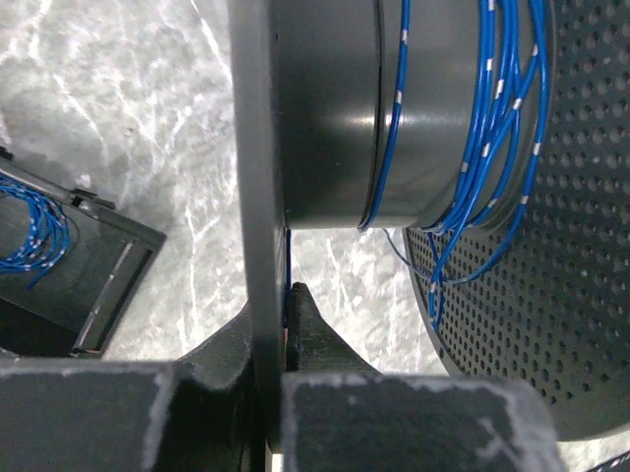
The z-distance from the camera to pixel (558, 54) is 10.3 centimetres.
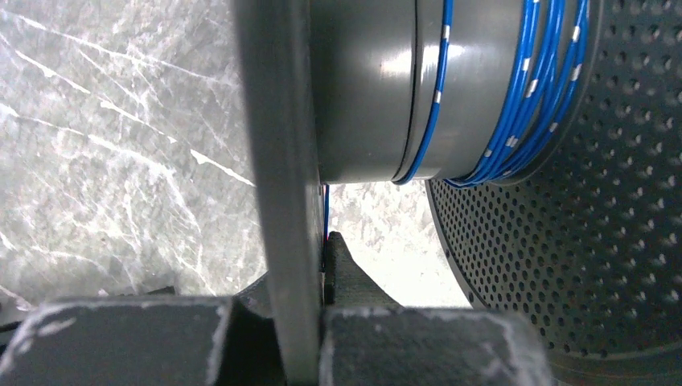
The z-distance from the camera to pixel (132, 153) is 37.9 centimetres.
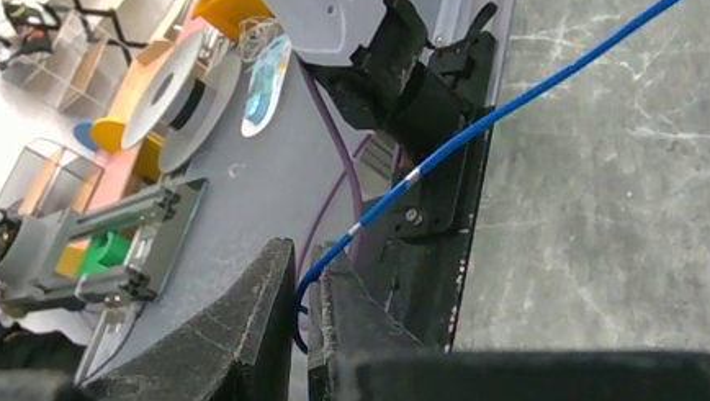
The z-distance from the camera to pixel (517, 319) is 46.2 centimetres.
